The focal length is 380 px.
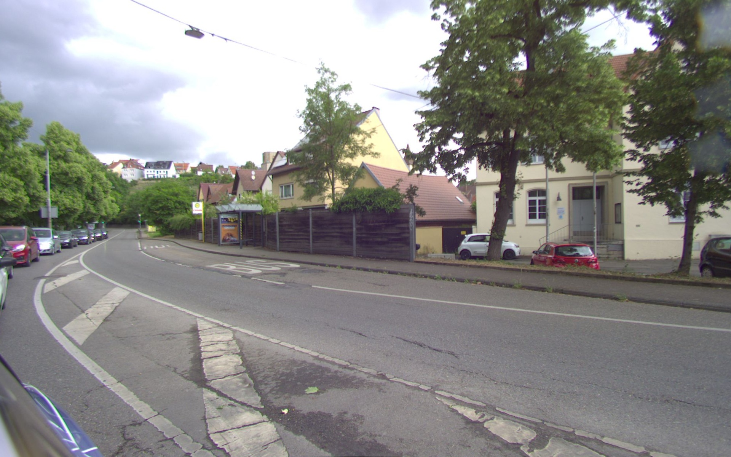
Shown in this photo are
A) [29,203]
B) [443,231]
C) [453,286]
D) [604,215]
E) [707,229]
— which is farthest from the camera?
[29,203]

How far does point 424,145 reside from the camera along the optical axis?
15983 mm

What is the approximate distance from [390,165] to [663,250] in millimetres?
24902

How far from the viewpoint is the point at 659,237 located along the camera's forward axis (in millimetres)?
19418

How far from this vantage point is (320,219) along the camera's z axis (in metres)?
17.5

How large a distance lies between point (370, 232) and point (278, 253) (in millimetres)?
5873

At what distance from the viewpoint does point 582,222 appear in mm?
23654

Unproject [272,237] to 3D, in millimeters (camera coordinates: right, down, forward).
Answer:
(-4903, 578, 21305)

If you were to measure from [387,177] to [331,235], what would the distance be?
47.7 feet

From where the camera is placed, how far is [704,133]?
29.0ft

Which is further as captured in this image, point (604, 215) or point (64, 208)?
point (64, 208)

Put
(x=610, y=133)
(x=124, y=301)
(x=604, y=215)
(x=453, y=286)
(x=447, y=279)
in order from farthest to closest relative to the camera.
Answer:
(x=604, y=215) → (x=610, y=133) → (x=447, y=279) → (x=453, y=286) → (x=124, y=301)

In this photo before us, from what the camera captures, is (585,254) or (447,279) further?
(585,254)

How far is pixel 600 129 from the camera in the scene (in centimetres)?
1299

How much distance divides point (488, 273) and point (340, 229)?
25.1 ft

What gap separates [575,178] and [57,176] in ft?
191

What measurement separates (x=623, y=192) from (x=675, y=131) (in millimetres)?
12725

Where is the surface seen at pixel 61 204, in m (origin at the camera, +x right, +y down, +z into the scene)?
(-37.58, -2.73, 47.78)

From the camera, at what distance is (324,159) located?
1734 cm

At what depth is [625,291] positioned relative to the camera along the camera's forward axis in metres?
7.54

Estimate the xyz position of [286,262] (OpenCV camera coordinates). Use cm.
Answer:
(-298, 140, 1554)

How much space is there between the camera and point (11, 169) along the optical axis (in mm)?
34521

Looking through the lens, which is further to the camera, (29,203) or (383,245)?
(29,203)
